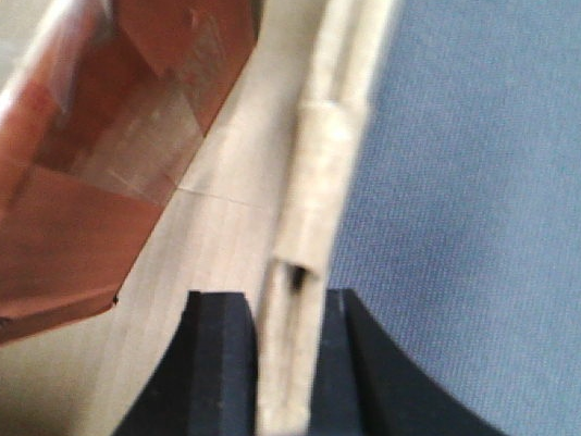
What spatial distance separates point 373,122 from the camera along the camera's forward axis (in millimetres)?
286

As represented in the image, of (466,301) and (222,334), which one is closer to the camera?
(222,334)

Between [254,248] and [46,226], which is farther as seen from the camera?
[254,248]

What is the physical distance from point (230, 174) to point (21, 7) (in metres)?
0.142

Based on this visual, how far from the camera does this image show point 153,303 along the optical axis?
262mm

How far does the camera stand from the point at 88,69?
14.2cm

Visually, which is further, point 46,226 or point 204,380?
point 46,226

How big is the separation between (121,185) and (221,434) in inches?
5.78

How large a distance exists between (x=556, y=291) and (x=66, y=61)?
24.8 centimetres

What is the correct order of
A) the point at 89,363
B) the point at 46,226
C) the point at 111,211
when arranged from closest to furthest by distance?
1. the point at 46,226
2. the point at 111,211
3. the point at 89,363

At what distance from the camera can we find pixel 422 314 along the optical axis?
0.905 feet

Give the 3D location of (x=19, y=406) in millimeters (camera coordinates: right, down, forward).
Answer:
(-128, 88, 256)

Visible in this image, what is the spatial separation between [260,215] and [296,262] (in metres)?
0.176

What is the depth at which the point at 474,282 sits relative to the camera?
27.6cm

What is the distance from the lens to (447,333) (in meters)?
0.275

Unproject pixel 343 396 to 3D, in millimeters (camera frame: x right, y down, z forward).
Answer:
(8, 28, 87)

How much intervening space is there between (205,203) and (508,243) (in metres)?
0.154

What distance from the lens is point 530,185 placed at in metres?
0.282

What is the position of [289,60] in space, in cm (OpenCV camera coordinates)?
(0.0, -8.3, 27.8)

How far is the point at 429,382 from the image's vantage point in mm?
84

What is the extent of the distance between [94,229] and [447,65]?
201mm

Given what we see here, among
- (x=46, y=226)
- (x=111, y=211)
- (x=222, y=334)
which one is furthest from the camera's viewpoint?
(x=111, y=211)

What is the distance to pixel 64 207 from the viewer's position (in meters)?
0.167
